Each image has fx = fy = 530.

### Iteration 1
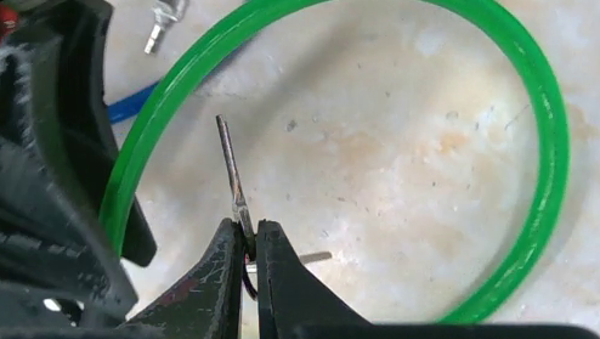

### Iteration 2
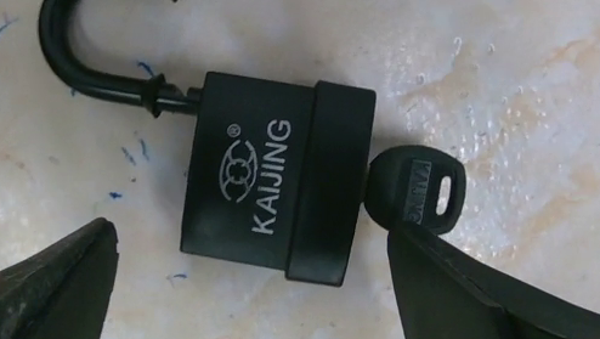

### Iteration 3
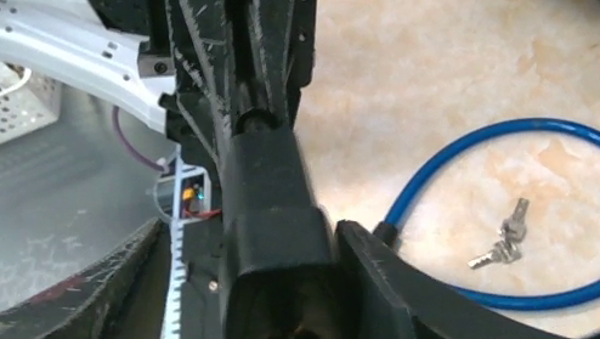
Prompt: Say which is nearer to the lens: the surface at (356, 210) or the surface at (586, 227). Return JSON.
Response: {"result": "surface at (586, 227)"}

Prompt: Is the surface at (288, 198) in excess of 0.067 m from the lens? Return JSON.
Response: {"result": true}

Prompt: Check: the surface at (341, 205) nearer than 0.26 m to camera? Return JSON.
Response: {"result": false}

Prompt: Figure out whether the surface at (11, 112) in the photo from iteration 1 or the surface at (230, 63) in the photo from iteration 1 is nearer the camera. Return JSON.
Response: {"result": "surface at (11, 112) in the photo from iteration 1"}

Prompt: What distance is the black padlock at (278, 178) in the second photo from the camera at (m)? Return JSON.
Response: {"result_m": 0.142}

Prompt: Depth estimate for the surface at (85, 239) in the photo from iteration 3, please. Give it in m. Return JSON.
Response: {"result_m": 0.579}

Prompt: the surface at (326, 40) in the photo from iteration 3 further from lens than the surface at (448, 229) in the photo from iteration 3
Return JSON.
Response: {"result": true}

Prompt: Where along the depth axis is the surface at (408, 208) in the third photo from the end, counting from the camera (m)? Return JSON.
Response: {"result_m": 0.274}

